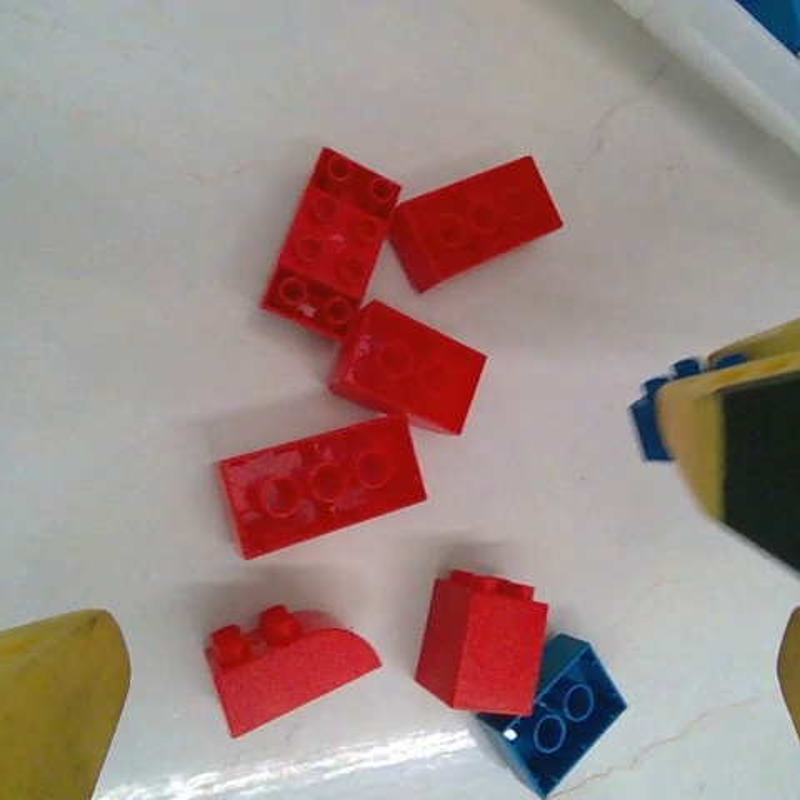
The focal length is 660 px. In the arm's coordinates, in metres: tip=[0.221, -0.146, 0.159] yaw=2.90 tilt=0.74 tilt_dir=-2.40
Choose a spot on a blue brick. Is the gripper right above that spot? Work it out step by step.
Blue brick: pixel (545, 742)
Spot straight below the gripper: (259, 561)
Error right in the picture ≈ 0.100 m
Error up in the picture ≈ -0.069 m
Picture right, in the arm's axes = (cos(yaw), sin(yaw)) = (cos(2.90), sin(2.90)) = (-0.971, 0.239)
Picture up, in the arm's axes = (-sin(yaw), cos(yaw)) = (-0.239, -0.971)
Move = error right * picture right + error up * picture up = 0.100 * (-0.971, 0.239) + (-0.069) * (-0.239, -0.971) = (-0.081, 0.091) m
Goal = tip + move = (0.221, -0.146) + (-0.081, 0.091) = (0.140, -0.055) m
Distance to move = sqrt((-0.081)^2 + 0.091^2) = 0.122 m
Lined up (within 0.02 m)? 0.122 >= 0.02, so no
